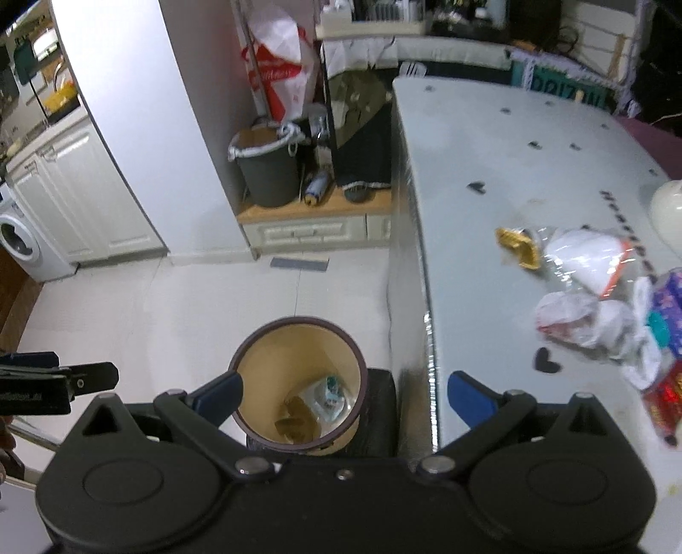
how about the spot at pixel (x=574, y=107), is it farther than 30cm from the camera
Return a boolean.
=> true
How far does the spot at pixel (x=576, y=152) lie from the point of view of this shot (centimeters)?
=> 44.7cm
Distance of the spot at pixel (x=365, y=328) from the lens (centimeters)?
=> 109.2cm
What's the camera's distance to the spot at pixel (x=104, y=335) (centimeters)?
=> 117.3cm
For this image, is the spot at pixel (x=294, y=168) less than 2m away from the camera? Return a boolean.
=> true
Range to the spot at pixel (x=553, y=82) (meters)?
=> 0.645m
